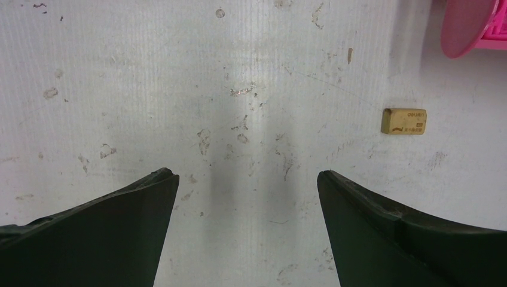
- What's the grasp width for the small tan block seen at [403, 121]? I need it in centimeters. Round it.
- About 2 centimeters.
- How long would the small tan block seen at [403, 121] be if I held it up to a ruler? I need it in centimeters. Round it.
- About 4 centimeters.
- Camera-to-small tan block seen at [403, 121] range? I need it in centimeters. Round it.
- About 22 centimeters.
